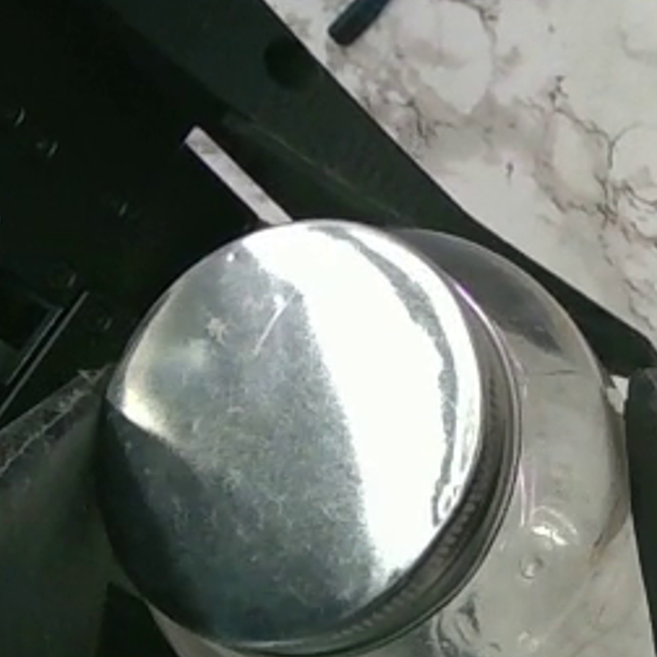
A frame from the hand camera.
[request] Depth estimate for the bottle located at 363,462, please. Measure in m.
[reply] 0.11 metres
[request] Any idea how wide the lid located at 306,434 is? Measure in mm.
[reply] 49 millimetres
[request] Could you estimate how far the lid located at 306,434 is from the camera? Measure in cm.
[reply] 12 centimetres
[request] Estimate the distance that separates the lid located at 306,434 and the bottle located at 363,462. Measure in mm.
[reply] 8 millimetres
